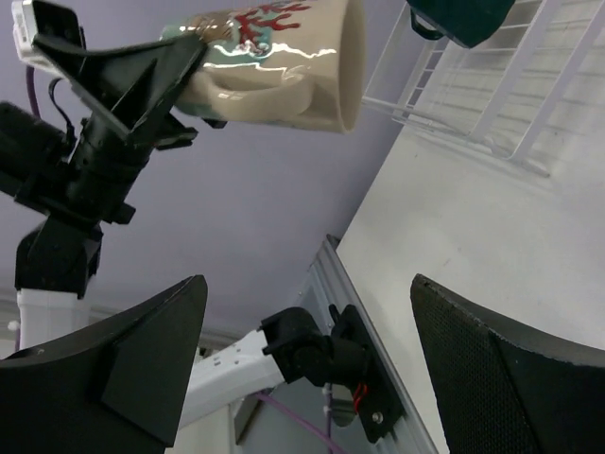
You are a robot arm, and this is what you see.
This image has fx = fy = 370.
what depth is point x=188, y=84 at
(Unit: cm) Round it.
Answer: About 26 cm
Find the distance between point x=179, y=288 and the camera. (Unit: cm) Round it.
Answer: About 13 cm
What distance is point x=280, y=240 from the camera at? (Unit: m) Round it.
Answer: About 0.74 m
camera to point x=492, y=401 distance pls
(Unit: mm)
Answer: About 83 mm
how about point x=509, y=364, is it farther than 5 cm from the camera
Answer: Yes
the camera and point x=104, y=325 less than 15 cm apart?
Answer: Yes
